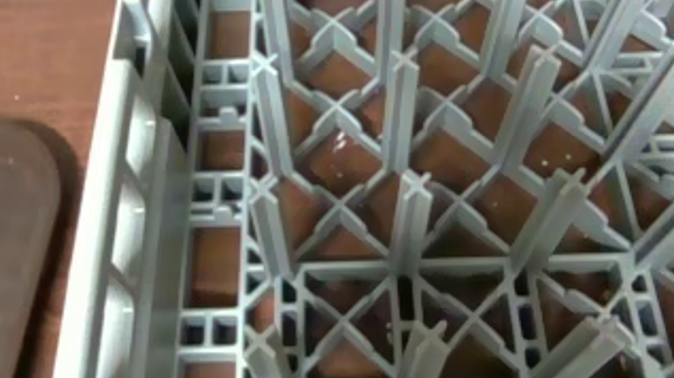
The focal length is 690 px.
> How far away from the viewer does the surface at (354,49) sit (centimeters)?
~35.7 centimeters
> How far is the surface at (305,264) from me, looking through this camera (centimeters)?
~30.3 centimeters
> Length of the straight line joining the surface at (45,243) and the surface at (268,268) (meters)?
~0.113 meters
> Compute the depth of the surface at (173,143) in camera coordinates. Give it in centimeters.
~30.2 centimeters
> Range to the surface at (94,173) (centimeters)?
~22.9 centimeters
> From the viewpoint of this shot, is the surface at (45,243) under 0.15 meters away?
No
